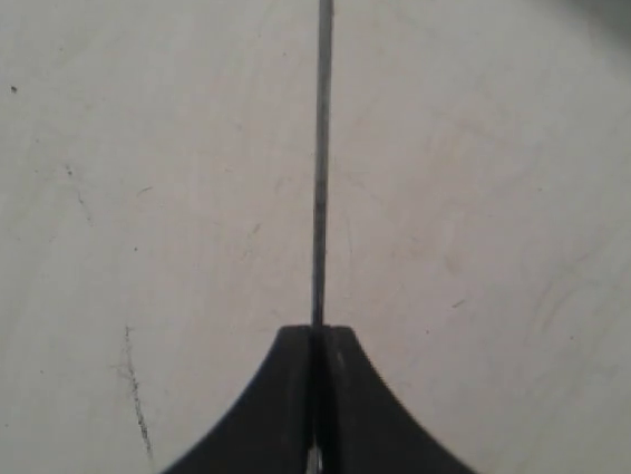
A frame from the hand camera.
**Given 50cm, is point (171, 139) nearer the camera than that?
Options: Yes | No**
Yes

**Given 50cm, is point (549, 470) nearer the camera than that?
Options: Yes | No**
Yes

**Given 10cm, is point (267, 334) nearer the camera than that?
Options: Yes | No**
No

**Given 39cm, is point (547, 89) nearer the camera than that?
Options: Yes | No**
Yes

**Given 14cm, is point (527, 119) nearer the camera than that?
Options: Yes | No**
No

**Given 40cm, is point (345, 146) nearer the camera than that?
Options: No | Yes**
Yes

